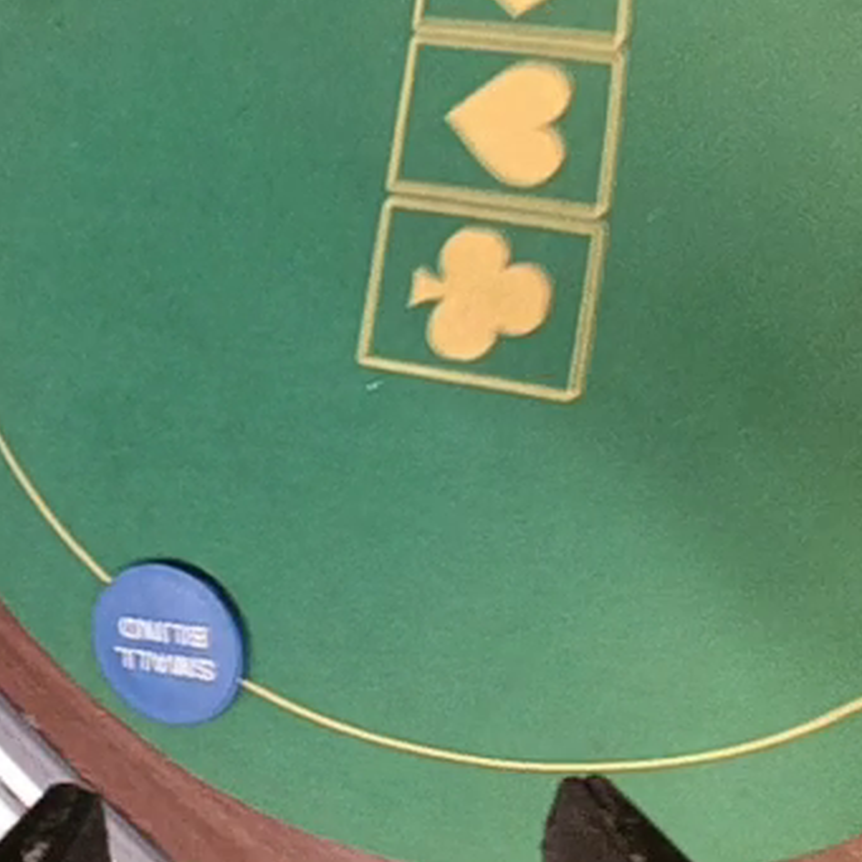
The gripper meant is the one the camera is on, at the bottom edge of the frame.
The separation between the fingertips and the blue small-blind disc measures 6 inches.
